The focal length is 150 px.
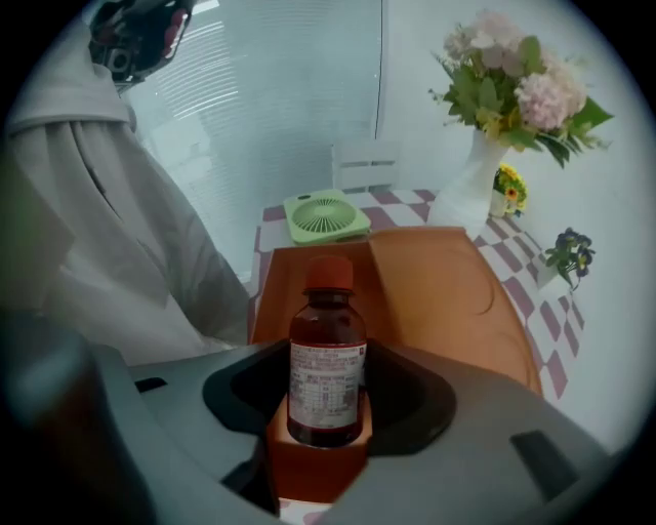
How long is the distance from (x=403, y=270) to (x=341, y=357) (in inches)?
4.52

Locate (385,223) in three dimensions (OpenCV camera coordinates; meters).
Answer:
(0.116, -0.079, 0.301)

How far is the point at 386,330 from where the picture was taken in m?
0.158

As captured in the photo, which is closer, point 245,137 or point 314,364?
point 314,364

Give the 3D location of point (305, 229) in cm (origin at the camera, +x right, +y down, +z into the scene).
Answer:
(-3.7, -5.1, 24.1)

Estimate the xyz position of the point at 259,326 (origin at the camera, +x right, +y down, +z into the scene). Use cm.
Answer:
(-6.5, 6.1, 13.1)

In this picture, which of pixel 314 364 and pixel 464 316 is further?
pixel 464 316

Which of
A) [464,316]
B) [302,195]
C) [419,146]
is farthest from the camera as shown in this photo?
[419,146]

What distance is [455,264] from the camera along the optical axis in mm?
148

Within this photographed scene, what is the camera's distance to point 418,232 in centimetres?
16.6

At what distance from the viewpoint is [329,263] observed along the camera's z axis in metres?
0.087

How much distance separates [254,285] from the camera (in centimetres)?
21.5

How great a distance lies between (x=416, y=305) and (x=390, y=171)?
2.546 feet

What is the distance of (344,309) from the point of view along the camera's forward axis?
3.24 inches

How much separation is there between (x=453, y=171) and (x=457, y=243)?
80.5 cm

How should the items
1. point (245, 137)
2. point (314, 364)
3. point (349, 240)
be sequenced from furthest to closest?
point (245, 137) → point (349, 240) → point (314, 364)

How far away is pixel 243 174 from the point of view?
0.576 m

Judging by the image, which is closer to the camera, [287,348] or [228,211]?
[287,348]

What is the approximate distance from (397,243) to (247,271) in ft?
3.360

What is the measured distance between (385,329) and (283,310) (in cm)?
12.2

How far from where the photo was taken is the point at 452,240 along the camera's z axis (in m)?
0.165

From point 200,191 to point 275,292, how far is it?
30.39 inches

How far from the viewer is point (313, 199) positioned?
307 mm
